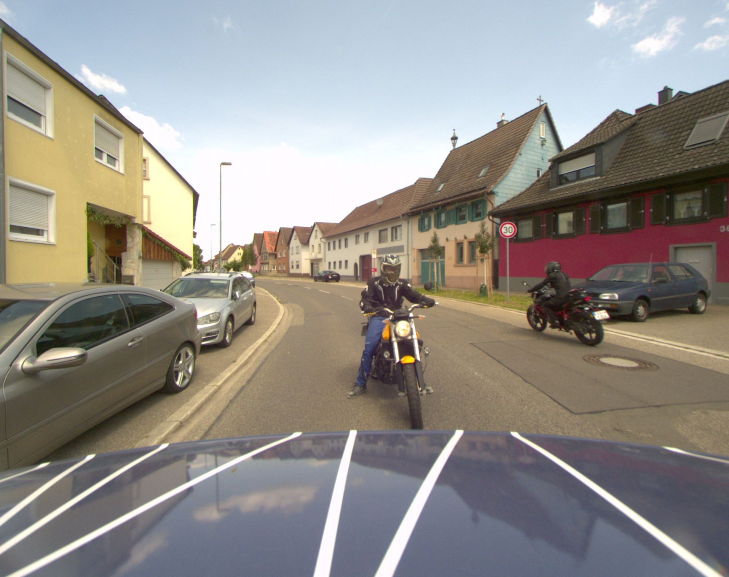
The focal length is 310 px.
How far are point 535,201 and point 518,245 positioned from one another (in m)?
2.48

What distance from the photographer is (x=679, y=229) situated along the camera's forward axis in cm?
1123

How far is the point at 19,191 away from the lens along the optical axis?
22.4 feet

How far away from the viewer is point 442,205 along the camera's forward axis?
21.6 meters

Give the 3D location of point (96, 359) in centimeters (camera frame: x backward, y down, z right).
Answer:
(-273, 62, -237)

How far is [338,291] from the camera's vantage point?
22.5m

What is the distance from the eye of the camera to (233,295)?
7285 mm

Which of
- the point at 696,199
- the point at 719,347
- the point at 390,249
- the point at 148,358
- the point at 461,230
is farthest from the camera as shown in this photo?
the point at 390,249

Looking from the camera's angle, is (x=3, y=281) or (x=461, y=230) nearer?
(x=3, y=281)

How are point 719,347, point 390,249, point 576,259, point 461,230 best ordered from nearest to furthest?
point 719,347
point 576,259
point 461,230
point 390,249

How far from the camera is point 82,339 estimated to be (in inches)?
110

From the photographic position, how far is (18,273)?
6.94 m

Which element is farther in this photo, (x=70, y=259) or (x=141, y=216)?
(x=141, y=216)

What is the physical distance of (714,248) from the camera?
10482 mm

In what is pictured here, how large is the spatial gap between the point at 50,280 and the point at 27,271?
656 mm

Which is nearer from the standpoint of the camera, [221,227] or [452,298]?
[452,298]

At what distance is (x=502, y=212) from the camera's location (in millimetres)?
16879

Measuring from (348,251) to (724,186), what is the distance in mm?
31934

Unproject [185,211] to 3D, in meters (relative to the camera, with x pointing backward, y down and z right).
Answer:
(-21.15, -5.38, -12.46)

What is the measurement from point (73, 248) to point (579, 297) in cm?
1234

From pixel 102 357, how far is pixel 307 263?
54.2 m

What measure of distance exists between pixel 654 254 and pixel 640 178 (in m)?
2.86

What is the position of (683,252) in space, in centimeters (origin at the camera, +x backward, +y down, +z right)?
(-1130, -129, 1110)
